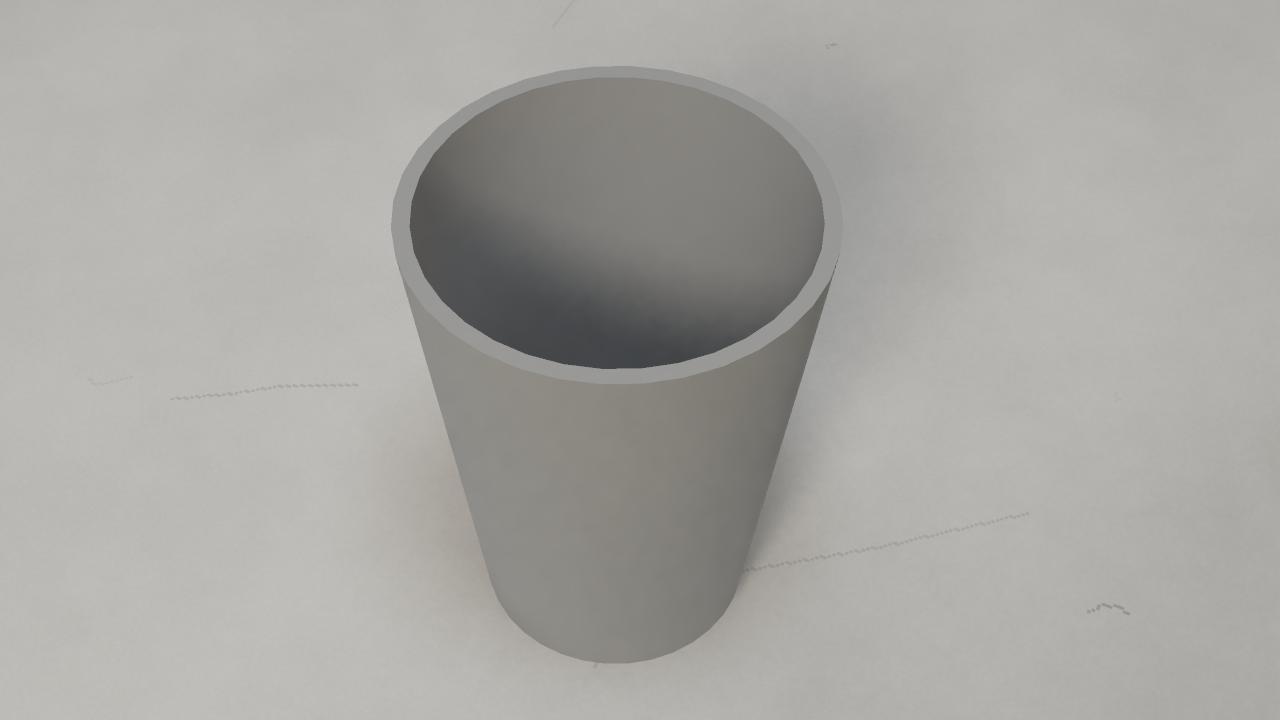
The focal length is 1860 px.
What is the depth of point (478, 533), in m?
0.35
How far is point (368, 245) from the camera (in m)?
0.43
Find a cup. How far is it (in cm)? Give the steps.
Position in the image: (616, 277)
Edge pixels: (501, 605), (664, 70)
Span in pixels = sqrt((664 - 501)**2 + (605 - 70)**2) = 559 px
True span ~ 10.8 cm
Distance from the camera = focal length * true span / span in pixels = 1860 * 10.8 / 559 = 35.9 cm
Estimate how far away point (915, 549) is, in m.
0.38
